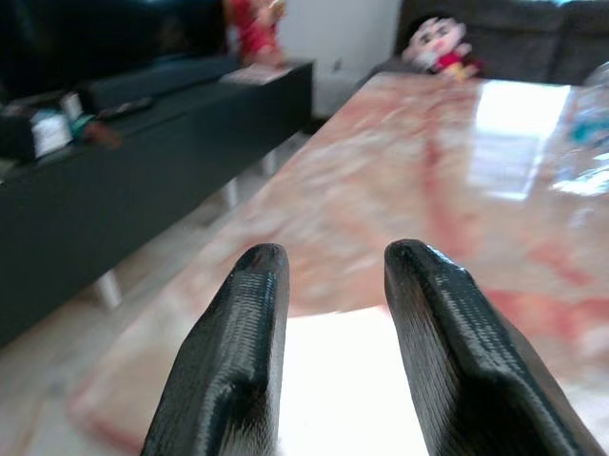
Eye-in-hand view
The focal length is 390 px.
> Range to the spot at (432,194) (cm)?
36.1
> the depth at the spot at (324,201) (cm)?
34.6
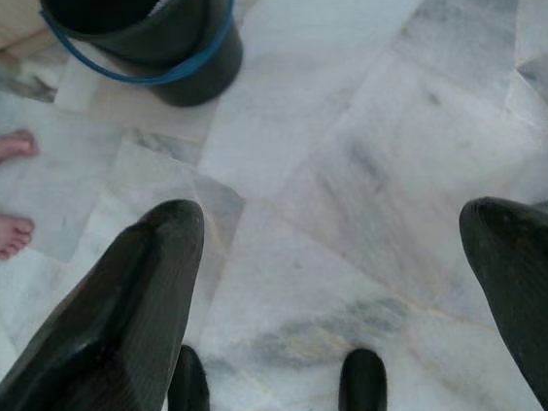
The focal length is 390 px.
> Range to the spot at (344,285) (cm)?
65.8
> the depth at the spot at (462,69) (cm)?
67.8
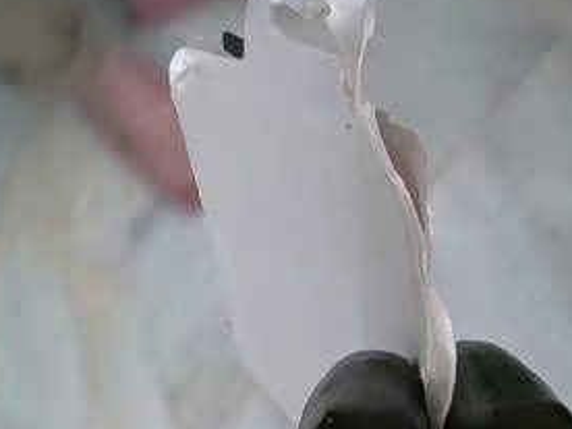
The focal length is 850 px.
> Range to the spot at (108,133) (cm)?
87.9
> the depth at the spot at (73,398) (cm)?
78.8
